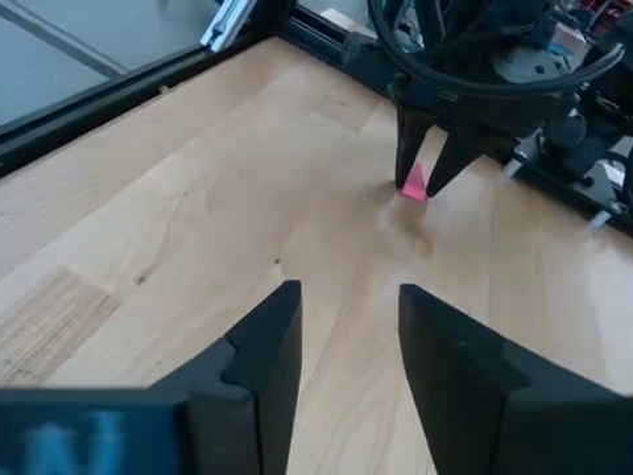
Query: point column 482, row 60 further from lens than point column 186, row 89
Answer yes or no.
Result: No.
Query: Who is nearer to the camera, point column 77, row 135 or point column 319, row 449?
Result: point column 319, row 449
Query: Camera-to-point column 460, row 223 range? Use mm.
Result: 357
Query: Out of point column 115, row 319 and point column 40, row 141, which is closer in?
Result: point column 115, row 319
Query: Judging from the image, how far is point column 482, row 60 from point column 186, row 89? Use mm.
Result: 219
